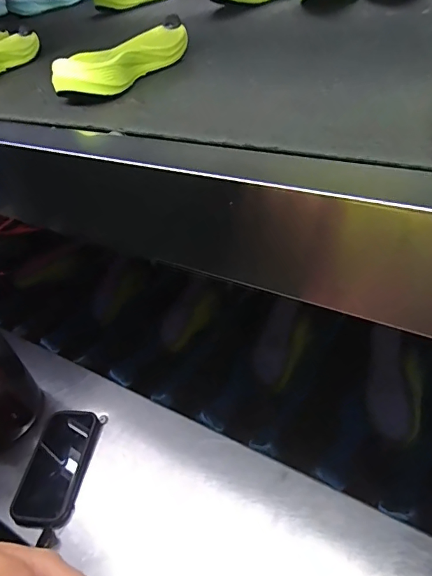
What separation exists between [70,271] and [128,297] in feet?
0.59

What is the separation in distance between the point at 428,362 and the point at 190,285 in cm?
43.9

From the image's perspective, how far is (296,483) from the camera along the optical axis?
0.55 m

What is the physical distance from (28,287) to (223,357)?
0.50 m

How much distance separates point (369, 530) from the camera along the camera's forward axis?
49.4 centimetres

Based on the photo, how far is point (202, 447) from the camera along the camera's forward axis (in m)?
0.60

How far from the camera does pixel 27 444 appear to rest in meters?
0.64

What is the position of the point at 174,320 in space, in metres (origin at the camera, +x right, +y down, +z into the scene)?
(-0.079, 0.063, 0.821)

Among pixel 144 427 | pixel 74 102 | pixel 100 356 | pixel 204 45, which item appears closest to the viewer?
pixel 74 102

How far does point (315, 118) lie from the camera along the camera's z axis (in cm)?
38.1

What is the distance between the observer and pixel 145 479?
575 millimetres

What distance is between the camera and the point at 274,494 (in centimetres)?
53.7

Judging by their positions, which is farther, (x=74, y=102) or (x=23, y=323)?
(x=23, y=323)

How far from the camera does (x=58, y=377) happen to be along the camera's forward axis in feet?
2.41

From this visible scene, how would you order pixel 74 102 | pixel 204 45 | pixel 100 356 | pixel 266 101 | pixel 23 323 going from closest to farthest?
pixel 266 101 < pixel 74 102 < pixel 204 45 < pixel 100 356 < pixel 23 323

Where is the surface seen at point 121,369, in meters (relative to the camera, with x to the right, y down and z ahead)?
(-0.175, 0.150, 0.790)

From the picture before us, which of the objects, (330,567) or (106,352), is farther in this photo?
(106,352)

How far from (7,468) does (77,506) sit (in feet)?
0.45

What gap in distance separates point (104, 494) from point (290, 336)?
0.39 m

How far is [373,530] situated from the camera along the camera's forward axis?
1.618ft

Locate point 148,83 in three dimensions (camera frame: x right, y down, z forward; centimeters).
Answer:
(-7.6, -23.2, 48.7)

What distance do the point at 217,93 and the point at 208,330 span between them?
0.46 metres

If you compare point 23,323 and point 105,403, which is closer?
point 105,403
